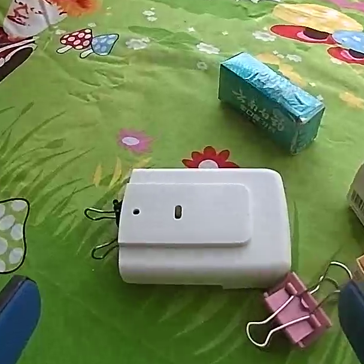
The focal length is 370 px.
- What gripper opening do I need for the white plastic case near <205, 233>, in m?
- Probably around 0.083 m.
- i need the depth for the white plastic case near <205, 233>
Measure in m.
- Roughly 0.170 m.
